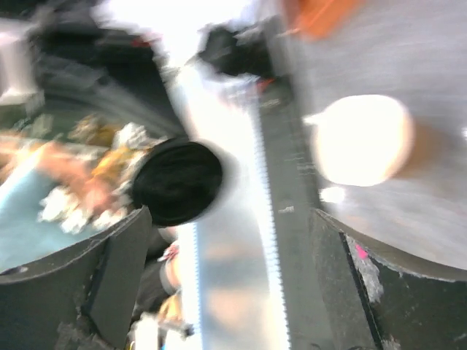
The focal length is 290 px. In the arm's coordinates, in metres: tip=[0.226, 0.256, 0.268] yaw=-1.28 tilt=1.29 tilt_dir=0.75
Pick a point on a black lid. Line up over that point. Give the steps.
Black lid: at (177, 182)
Going straight down, the gripper lands at: (441, 217)
Offset right in the image ~ -0.089 m
Offset up in the image ~ 0.030 m
Image right, in the arm's axes = (cos(yaw), sin(yaw)) = (cos(-1.28), sin(-1.28)) = (0.287, -0.958)
Image up, in the arm's axes = (-sin(yaw), cos(yaw)) = (0.958, 0.287)
Move = offset right * image right + offset up * image up = -0.089 * (0.287, -0.958) + 0.030 * (0.958, 0.287) = (0.003, 0.094) m
Target = tip + move = (0.226, 0.256) + (0.003, 0.094) = (0.229, 0.350) m
Distance to move = sqrt(0.003**2 + 0.094**2) = 0.094 m
Lined up before the move (within 0.02 m)? 0.094 >= 0.02, so no
